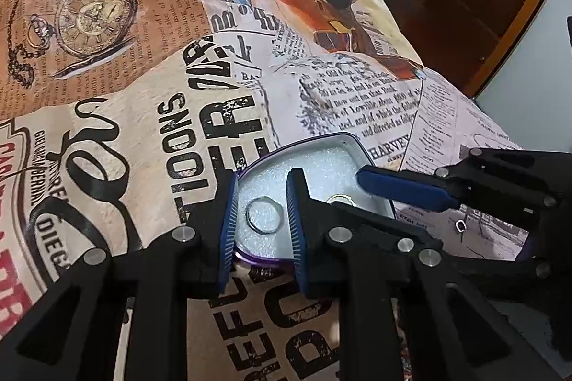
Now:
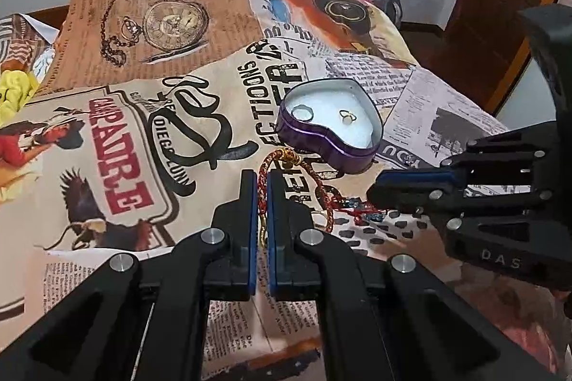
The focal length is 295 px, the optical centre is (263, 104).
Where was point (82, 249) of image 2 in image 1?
out of view
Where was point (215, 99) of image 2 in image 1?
[124, 165]
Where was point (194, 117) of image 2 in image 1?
[96, 202]
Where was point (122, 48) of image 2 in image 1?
[30, 61]
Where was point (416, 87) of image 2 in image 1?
[431, 112]
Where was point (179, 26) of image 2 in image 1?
[101, 18]
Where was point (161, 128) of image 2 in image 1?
[50, 235]
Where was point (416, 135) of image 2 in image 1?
hidden
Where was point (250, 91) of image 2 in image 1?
[172, 165]
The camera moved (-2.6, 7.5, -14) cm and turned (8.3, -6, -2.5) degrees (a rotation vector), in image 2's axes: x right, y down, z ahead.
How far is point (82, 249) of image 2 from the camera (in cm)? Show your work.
In image 1: out of view, so can't triangulate
Depth by eye ≈ 16.4 cm
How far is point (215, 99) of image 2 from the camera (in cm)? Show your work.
In image 1: (124, 165)
Lens distortion: too large to triangulate
Depth by eye ≈ 32.8 cm
